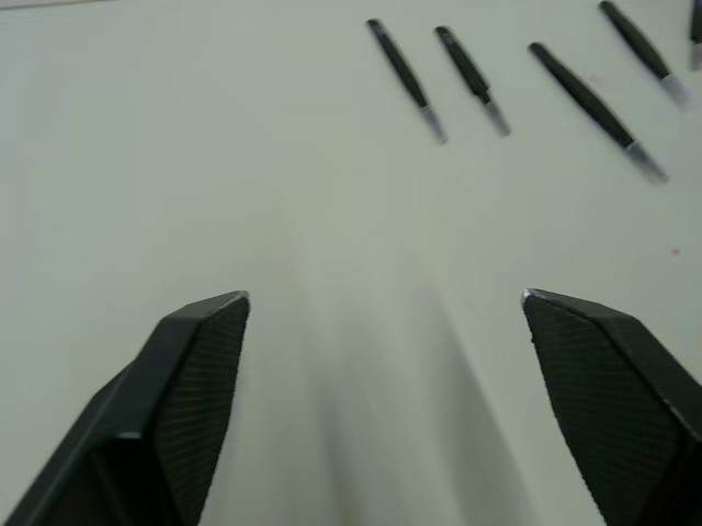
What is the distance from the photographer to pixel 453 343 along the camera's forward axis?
5.29 inches

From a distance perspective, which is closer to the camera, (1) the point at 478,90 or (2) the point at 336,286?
(2) the point at 336,286

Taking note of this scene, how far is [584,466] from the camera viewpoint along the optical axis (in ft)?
0.25

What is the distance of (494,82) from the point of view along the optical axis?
8.36 inches

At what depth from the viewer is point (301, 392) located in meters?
0.12

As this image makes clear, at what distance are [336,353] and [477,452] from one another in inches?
1.88

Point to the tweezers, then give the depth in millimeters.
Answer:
(597, 109), 200 millimeters

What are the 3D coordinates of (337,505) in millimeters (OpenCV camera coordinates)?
(-4, 62, 108)

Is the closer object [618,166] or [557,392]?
[557,392]

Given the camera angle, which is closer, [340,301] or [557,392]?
[557,392]

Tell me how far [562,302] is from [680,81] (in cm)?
19.9

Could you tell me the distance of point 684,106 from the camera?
0.20m

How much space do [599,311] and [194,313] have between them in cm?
7.3

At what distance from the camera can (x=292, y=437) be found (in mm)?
115

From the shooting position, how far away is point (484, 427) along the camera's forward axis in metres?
0.12

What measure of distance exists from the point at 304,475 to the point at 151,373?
0.06 m

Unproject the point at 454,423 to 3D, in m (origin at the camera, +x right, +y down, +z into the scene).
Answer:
(0.029, 0.046, 0.121)

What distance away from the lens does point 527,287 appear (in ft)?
0.46
